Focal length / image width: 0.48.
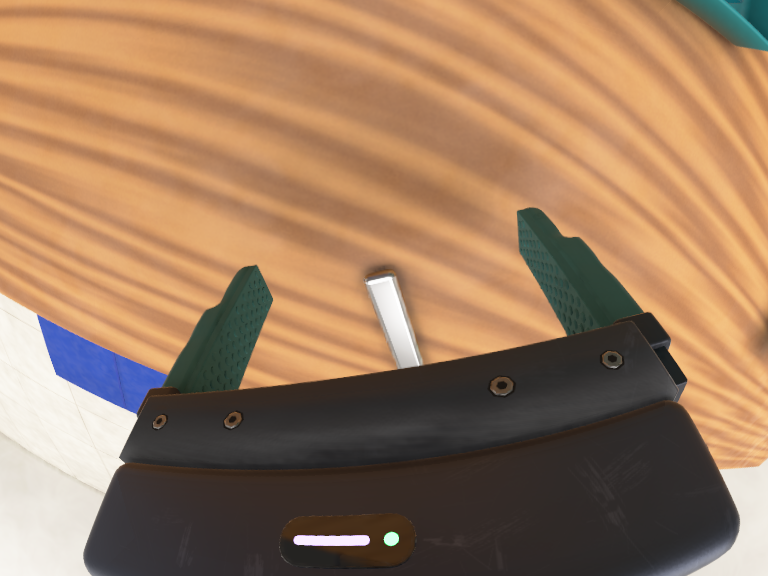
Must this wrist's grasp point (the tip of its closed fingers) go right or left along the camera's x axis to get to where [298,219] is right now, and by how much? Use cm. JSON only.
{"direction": "left", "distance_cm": 4.4}

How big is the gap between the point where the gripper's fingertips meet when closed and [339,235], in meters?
0.04

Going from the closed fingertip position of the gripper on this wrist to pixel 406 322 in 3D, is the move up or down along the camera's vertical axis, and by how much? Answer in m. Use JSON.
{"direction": "down", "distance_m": 0.032}

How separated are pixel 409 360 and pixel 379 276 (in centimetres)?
6.2

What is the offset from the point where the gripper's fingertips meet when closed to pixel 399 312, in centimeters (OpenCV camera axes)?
(0.7, 2.6, 4.9)

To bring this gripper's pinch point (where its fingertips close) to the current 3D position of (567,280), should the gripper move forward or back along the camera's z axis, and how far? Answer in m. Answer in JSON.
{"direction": "back", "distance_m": 0.055}

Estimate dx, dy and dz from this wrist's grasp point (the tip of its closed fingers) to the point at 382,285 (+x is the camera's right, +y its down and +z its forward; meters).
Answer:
(-0.002, 0.012, 0.039)

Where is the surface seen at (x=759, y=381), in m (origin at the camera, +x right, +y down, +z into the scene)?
(0.466, 0.116, 0.275)

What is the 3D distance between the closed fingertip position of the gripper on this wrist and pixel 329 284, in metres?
0.06

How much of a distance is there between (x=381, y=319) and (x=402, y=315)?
0.039 ft

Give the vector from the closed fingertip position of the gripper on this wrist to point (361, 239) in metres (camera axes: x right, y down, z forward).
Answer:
(-0.013, -0.011, 0.033)

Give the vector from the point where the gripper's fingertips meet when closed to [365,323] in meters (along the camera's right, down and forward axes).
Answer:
(-0.012, 0.034, 0.064)

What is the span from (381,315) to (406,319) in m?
0.01

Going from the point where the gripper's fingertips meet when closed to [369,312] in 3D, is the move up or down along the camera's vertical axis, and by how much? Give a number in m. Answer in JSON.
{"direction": "down", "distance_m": 0.027}

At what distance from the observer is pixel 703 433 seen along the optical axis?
1.069ft

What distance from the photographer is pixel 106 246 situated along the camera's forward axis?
186mm

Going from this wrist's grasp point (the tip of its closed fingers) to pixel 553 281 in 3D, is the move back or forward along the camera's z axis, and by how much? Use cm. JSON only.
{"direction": "back", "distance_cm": 4.4}

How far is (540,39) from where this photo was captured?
0.13 metres

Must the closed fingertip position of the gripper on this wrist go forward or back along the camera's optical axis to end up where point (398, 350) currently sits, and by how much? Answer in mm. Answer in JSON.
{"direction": "forward", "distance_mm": 65}

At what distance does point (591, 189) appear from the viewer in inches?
6.53
